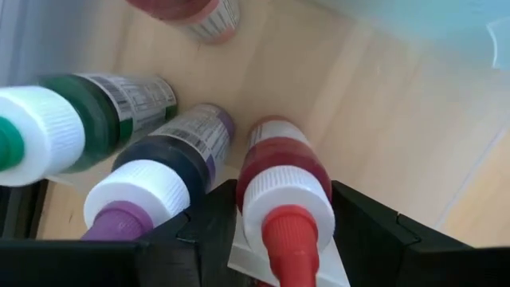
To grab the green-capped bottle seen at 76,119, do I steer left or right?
left
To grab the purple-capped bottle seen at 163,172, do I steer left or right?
left
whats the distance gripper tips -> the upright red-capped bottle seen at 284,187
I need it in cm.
4.1 centimetres
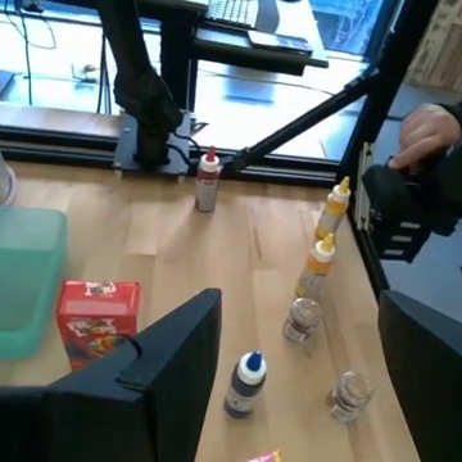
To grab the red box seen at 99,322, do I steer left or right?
left
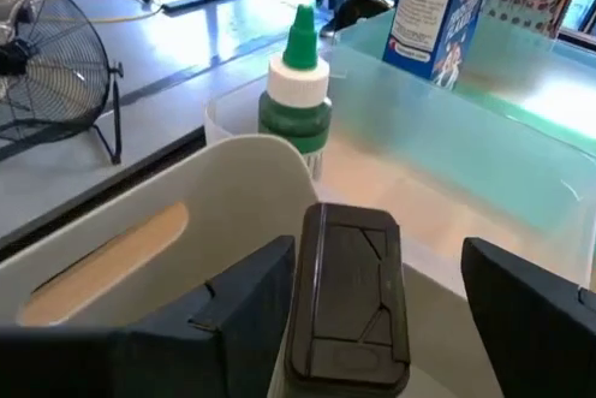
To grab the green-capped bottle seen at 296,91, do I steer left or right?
left
